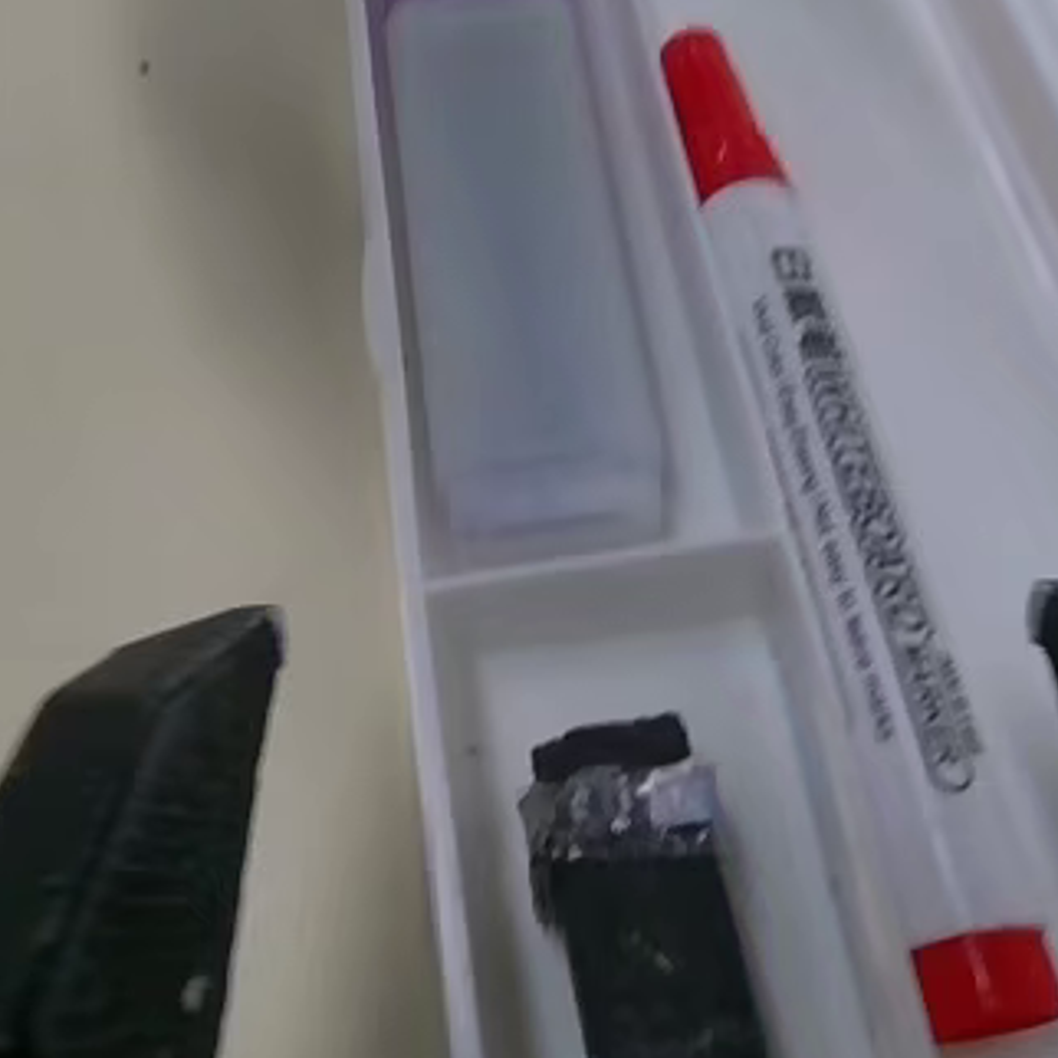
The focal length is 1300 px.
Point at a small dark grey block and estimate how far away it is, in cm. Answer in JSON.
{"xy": [648, 967], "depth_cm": 12.1}
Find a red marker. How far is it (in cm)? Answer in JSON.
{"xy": [852, 537], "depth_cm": 14.0}
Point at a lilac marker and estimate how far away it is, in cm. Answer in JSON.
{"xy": [510, 277], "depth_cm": 15.4}
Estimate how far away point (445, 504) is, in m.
0.151
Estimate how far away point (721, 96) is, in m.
0.169
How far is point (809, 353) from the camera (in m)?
0.150
